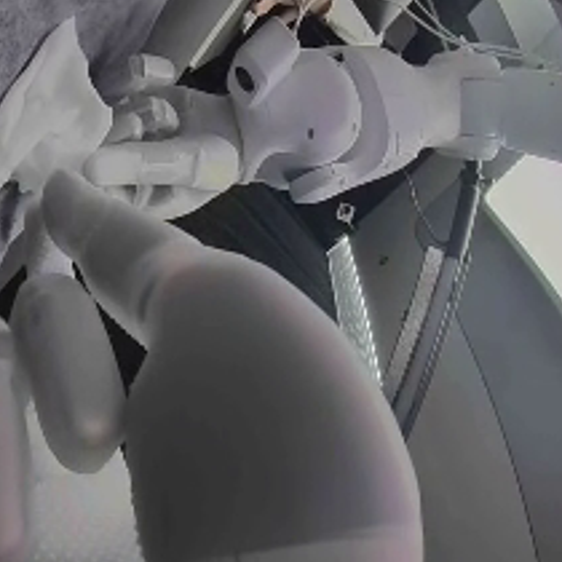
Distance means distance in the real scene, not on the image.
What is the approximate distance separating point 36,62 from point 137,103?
0.103 metres

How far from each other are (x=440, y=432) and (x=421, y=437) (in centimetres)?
8.5

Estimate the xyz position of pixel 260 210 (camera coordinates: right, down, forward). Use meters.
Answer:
(-0.107, -0.323, 2.084)

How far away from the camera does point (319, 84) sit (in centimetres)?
27.0

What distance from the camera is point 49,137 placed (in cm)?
16.3

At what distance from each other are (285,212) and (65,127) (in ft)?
7.213

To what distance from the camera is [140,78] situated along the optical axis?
0.240 meters

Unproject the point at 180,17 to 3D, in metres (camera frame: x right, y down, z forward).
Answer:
(-0.092, -0.235, 0.352)

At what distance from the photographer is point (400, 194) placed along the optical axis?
2.499 metres

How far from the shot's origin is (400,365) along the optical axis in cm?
81.4

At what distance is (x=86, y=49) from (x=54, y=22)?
0.055 meters

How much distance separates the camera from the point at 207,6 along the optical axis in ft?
1.434

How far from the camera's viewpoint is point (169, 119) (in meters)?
0.245

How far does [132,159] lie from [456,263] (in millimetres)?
755

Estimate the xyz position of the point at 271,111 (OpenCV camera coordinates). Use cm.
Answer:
(-0.2, -10.1, 26.6)

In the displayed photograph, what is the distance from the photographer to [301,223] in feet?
8.203

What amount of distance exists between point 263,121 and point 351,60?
0.108 m

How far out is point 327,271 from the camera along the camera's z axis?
2.467m
